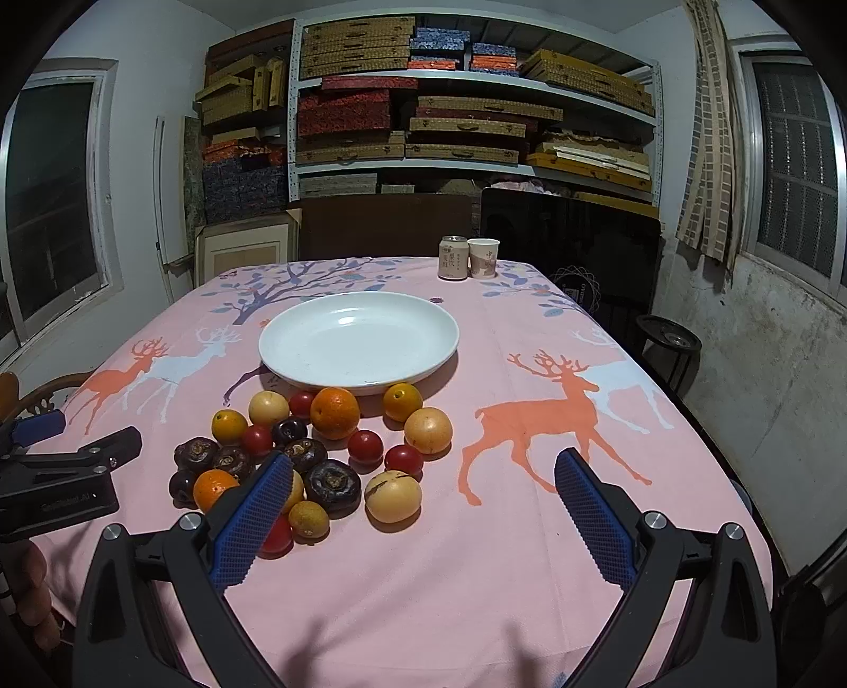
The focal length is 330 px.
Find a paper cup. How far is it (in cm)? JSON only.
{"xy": [483, 258], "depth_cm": 67.9}
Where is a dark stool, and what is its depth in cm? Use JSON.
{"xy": [668, 339], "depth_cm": 117.3}
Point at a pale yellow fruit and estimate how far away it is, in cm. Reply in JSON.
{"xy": [393, 496], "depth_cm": 20.8}
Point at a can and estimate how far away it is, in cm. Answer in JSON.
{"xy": [454, 258], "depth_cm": 67.0}
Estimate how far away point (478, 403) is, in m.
0.341
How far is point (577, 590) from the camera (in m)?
0.160
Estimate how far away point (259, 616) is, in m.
0.137
